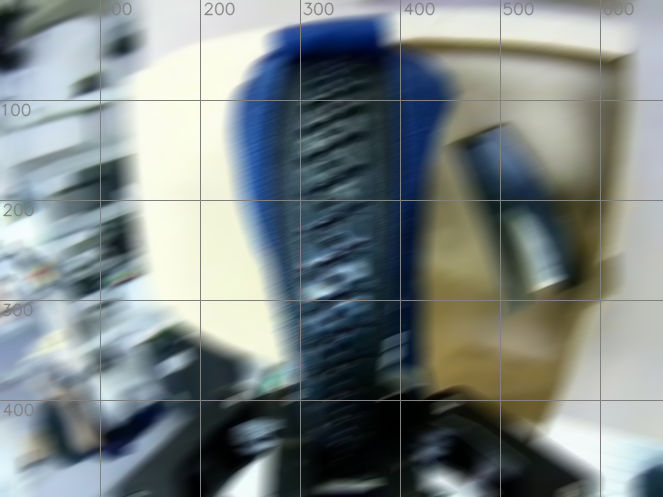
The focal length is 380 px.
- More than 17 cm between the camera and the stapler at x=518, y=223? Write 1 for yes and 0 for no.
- 1
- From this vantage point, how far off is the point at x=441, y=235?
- ~27.4 cm
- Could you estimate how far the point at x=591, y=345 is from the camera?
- ~23.6 cm
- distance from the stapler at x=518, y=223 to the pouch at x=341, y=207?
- ~18.9 cm
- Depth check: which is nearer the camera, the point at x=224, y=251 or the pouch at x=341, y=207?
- the pouch at x=341, y=207
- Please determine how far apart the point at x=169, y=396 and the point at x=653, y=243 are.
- ~204.5 cm
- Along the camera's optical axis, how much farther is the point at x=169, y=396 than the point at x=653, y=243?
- ~158.0 cm
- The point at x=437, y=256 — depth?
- ~28.2 cm
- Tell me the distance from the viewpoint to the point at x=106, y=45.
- ~174.9 cm
